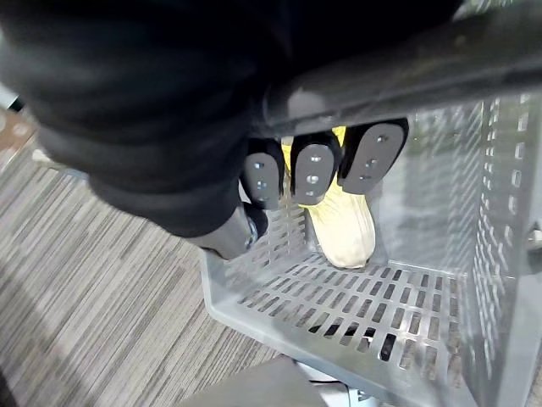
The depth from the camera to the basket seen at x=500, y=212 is 6.0 in.
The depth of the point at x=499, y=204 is 6.2 in.
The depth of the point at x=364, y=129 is 3.2 in.
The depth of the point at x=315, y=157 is 3.5 in.
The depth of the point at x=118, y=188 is 2.5 in.
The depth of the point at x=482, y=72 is 1.7 in.
